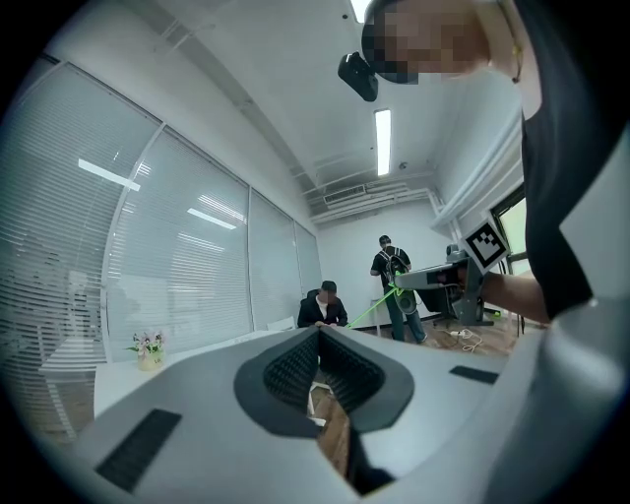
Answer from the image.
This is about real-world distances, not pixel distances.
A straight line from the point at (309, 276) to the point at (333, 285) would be 1.1 m long.
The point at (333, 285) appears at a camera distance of 1.6 m.
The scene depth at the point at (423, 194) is 2.7 m.
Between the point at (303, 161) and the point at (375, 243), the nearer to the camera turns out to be the point at (303, 161).
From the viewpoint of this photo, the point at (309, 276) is 2.7 m away.
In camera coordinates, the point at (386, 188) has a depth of 3.0 m.
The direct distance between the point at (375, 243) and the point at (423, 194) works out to 1.6 m.
